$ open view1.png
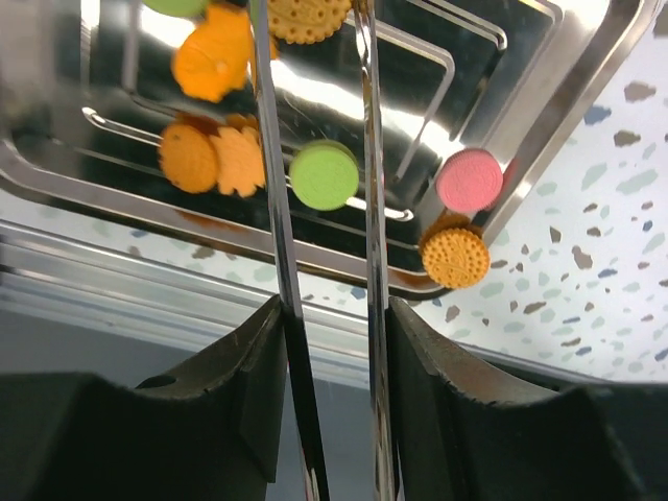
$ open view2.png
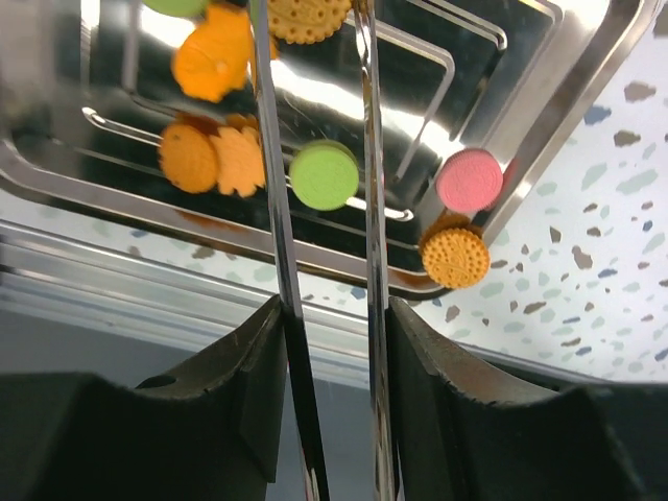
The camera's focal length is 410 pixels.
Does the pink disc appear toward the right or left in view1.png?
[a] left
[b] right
b
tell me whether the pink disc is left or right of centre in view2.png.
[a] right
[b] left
a
